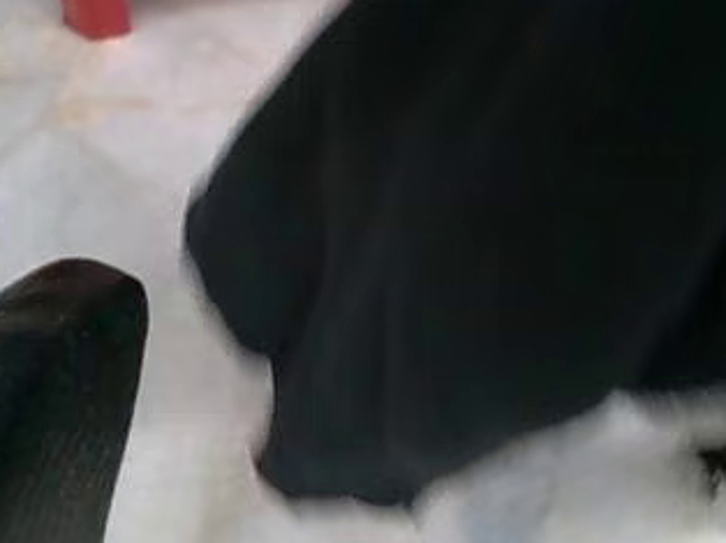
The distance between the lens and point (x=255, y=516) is 69.7 cm.
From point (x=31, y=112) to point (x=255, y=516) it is 39.1 cm.
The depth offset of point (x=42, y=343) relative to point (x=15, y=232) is -69.3 cm.
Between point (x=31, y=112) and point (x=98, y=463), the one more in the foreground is point (x=98, y=463).
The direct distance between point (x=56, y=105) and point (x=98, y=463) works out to 77.1 cm.
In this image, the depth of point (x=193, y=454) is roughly 71.0 cm.
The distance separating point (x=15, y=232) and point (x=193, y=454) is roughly 23.8 cm.
